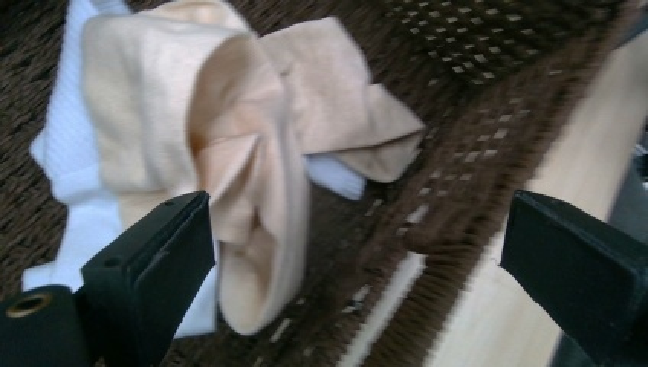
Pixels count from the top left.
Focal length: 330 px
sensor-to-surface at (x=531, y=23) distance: 18.9 cm
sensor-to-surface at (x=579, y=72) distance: 14.6 cm
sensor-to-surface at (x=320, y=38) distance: 20.3 cm
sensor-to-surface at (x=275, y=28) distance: 22.9 cm
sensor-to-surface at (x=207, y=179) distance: 16.2 cm
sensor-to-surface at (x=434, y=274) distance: 13.2 cm
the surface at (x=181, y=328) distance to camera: 16.6 cm
